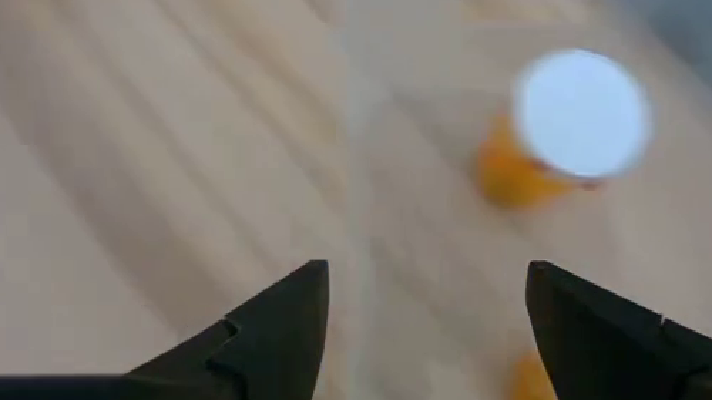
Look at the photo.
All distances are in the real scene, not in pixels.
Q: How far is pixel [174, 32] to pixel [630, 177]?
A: 236 mm
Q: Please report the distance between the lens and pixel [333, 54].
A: 228 mm
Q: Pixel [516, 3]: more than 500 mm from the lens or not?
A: No
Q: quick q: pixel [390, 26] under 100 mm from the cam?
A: No
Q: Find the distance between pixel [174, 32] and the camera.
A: 231 mm
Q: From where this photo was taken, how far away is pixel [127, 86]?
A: 227 mm
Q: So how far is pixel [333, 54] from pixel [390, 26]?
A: 33 mm
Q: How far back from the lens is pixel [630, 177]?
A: 220 mm
